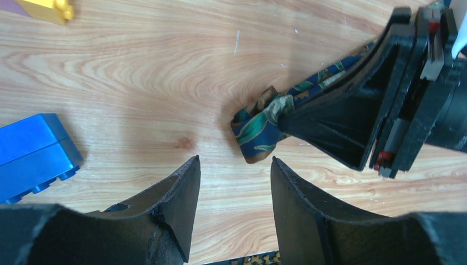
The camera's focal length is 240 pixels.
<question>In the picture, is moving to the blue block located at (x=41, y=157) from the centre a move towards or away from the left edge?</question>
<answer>Towards.</answer>
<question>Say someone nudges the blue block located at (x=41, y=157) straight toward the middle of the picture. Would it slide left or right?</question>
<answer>Right.</answer>
